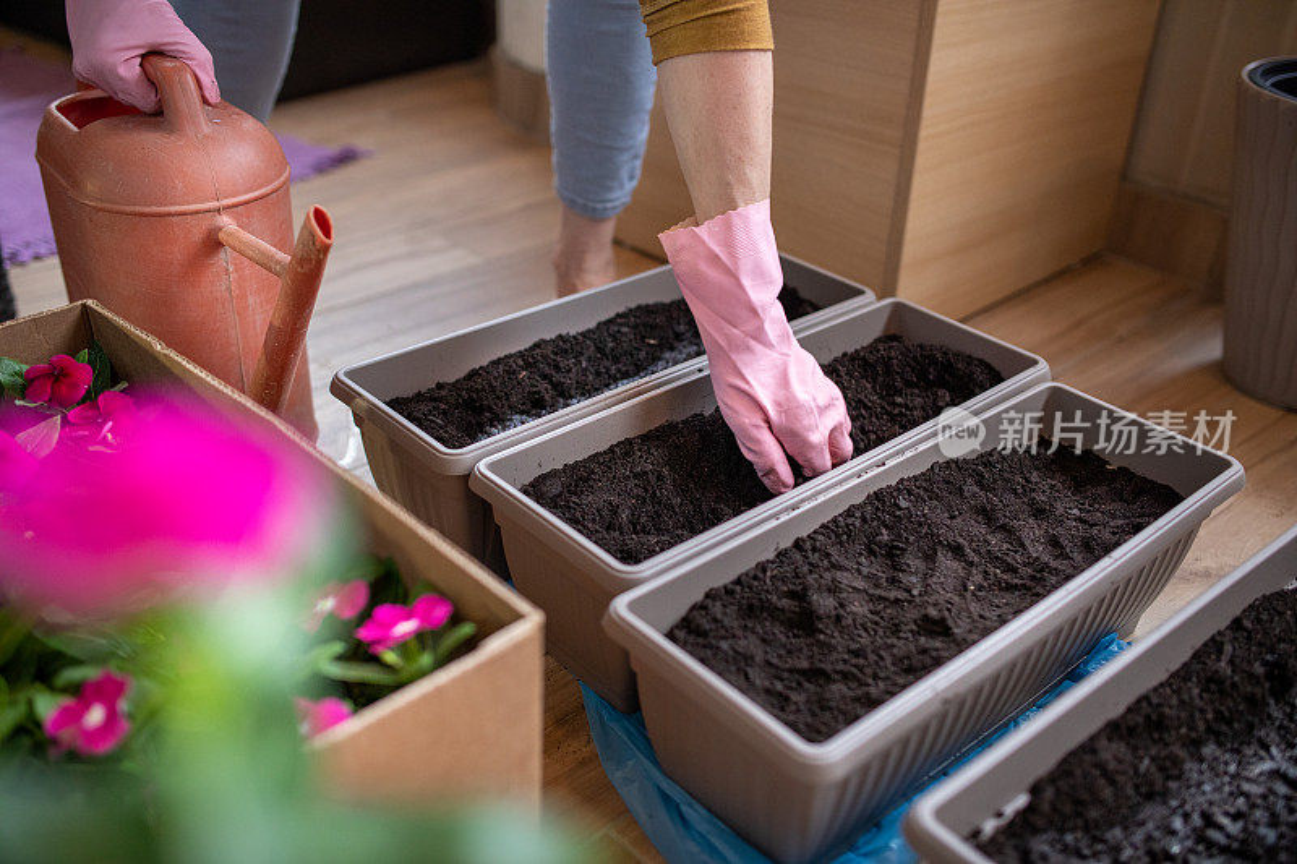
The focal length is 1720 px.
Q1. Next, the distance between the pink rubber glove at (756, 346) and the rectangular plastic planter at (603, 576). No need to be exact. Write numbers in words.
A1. Twenty-four centimetres

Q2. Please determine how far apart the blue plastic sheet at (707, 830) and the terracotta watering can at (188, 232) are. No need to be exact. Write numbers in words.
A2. Fifty-nine centimetres

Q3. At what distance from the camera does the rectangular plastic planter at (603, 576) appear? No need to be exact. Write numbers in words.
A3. One hundred sixteen centimetres

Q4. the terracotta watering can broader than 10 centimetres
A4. Yes

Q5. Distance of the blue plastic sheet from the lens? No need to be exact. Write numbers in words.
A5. One hundred fourteen centimetres

